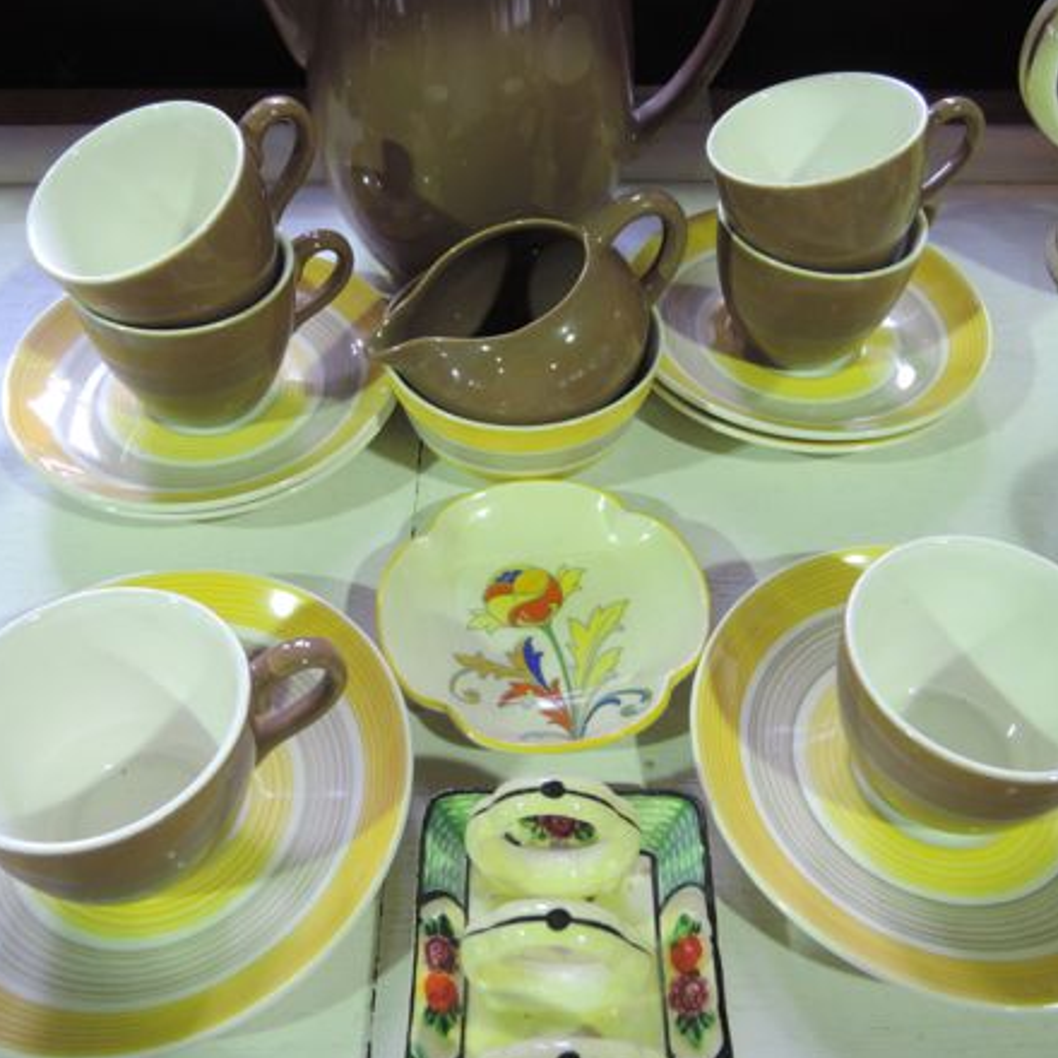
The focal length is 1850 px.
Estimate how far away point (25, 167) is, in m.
0.858
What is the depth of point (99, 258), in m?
0.714
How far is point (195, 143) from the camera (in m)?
0.711
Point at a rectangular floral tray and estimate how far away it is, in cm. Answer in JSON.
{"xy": [676, 1032], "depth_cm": 55.4}
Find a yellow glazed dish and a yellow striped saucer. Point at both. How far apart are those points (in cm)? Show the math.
Yellow glazed dish: at (542, 616), depth ≈ 65.9 cm
Yellow striped saucer: at (195, 460), depth ≈ 69.5 cm
Difference across the image ≈ 14.2 cm
Depth difference = 69.5 − 65.9 = 3.6 cm
Straight-line distance = √(difference across the image² + depth difference²) = √(14.2² + 3.6²) = 14.6 cm
